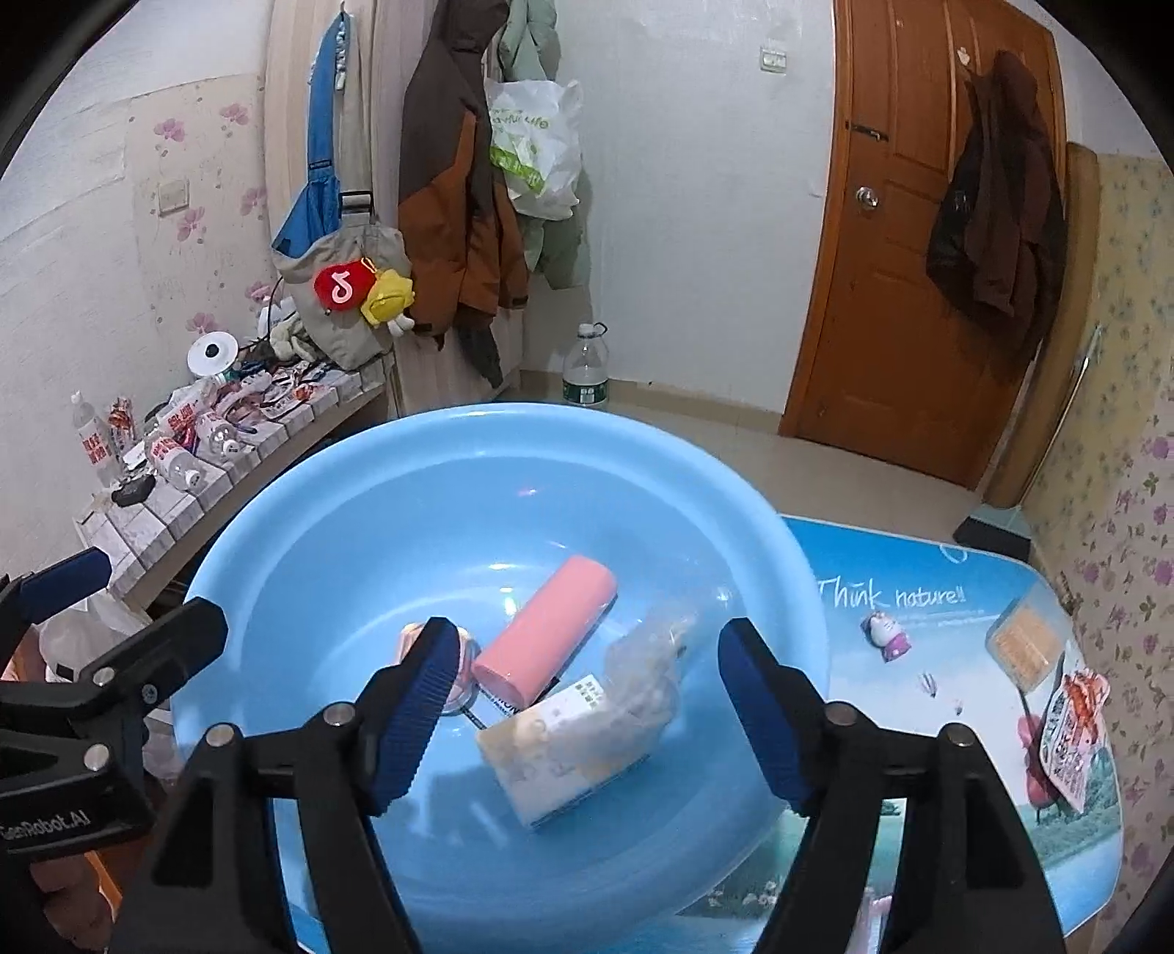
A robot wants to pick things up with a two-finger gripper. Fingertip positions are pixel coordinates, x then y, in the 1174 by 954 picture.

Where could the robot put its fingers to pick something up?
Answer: [[849, 622], [915, 659]]

